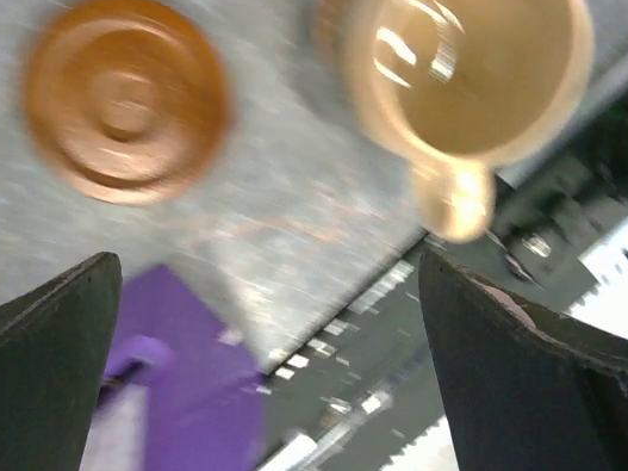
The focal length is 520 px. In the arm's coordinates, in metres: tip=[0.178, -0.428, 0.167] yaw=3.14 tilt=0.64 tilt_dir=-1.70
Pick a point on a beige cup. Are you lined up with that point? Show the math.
Beige cup: at (460, 23)
Going straight down, the gripper lands at: (243, 166)
Gap right in the image ≈ 0.114 m
Gap up in the image ≈ 0.078 m
Image right, in the arm's axes = (cos(yaw), sin(yaw)) = (cos(3.14), sin(3.14)) = (-1.000, 0.002)
Image up, in the arm's axes = (-sin(yaw), cos(yaw)) = (-0.002, -1.000)
Move = gap right × image right + gap up × image up = 0.114 × (-1.000, 0.002) + 0.078 × (-0.002, -1.000) = (-0.114, -0.078) m
New position = tip + move = (0.178, -0.428) + (-0.114, -0.078) = (0.064, -0.506) m
Length of the move = √((-0.114)² + (-0.078)²) = 0.138 m
Lined up (within 0.02 m)? 0.138 ≥ 0.02, so no
